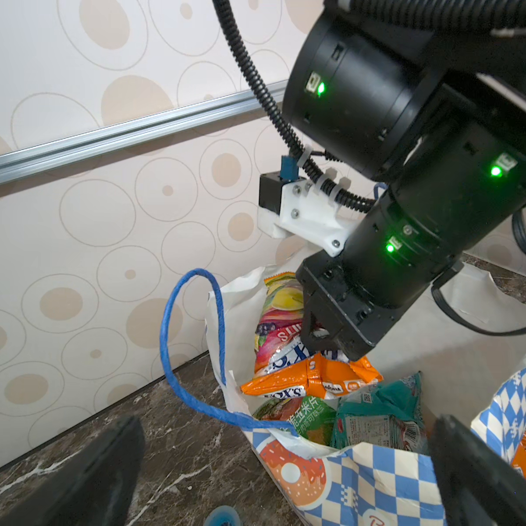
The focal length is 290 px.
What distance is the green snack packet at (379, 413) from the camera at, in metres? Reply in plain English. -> It's 0.383m away.
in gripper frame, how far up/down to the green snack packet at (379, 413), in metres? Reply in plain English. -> Move 0.250m down.
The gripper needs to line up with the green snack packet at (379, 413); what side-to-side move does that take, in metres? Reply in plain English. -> Close to 0.121m right.
